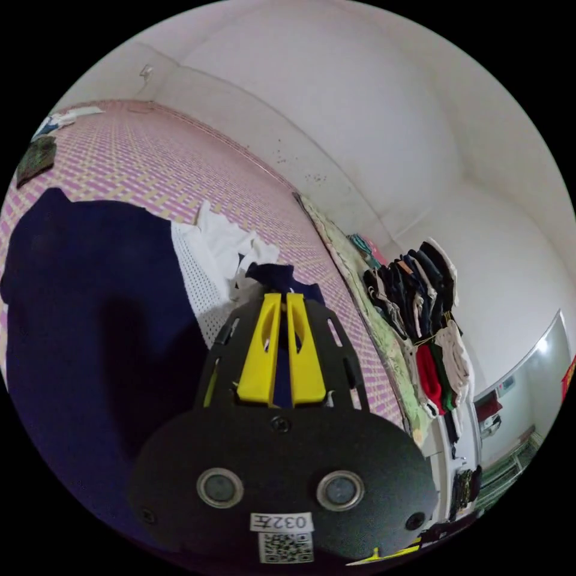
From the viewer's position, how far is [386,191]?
1586 millimetres

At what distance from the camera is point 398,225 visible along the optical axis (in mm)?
1974

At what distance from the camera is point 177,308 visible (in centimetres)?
17.6

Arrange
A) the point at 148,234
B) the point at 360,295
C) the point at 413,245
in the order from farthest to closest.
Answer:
the point at 413,245 → the point at 360,295 → the point at 148,234

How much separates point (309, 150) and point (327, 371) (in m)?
1.820

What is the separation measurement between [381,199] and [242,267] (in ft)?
6.898

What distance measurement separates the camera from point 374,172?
1.409m

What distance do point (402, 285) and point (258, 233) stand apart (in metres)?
0.754

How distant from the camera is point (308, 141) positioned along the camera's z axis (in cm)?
117.5

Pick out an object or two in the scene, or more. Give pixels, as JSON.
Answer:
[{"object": "white mesh panel", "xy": [195, 270]}]

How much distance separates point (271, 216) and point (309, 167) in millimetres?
1213

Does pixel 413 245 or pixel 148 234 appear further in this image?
pixel 413 245

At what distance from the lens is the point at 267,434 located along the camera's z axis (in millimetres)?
44

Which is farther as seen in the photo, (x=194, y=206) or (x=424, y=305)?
(x=424, y=305)

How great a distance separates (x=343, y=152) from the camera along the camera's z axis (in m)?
1.250

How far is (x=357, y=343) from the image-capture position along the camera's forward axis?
517mm

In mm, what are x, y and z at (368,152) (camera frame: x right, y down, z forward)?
(788, -1426, 1238)

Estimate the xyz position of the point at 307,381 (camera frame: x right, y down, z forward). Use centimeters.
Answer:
(0.7, 3.7, 6.6)
